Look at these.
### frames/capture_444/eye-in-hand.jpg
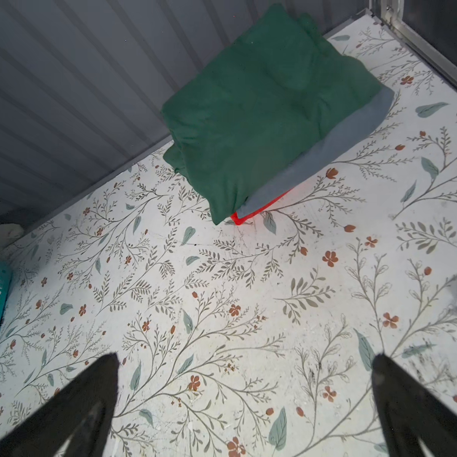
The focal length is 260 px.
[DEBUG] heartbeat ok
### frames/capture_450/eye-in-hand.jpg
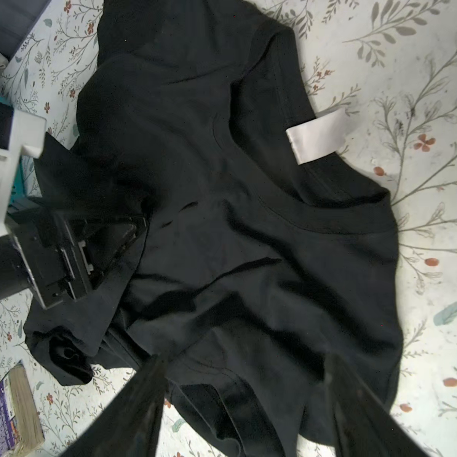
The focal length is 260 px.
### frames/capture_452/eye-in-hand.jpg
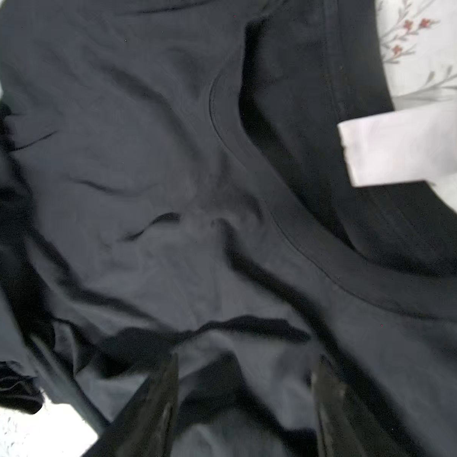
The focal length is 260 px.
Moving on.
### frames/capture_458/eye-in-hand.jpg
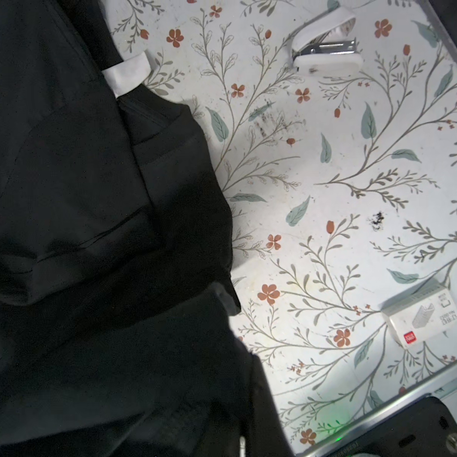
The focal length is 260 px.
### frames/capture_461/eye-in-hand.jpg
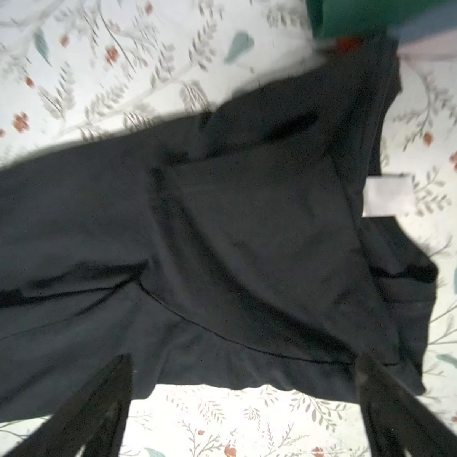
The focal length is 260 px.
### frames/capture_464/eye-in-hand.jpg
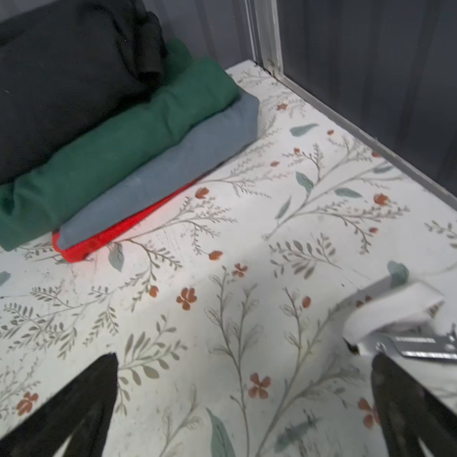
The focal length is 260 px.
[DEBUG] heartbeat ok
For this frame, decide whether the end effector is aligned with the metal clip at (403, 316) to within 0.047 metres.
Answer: no
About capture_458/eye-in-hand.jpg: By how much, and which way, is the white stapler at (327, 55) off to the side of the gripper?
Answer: 0.072 metres to the right
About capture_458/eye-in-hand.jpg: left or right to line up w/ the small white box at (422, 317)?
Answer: right
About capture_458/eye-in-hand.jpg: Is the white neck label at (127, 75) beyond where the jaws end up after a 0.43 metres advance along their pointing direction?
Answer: no
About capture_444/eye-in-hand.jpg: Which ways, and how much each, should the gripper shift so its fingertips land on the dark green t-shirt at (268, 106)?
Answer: 0.029 metres to the right, 0.067 metres up and 0.250 metres forward
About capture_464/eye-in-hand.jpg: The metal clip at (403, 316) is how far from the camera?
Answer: 0.137 metres
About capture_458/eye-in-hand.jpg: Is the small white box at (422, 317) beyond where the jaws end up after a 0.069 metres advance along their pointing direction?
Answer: yes
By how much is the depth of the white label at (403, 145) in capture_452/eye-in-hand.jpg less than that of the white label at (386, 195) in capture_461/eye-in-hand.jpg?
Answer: 0.097 metres
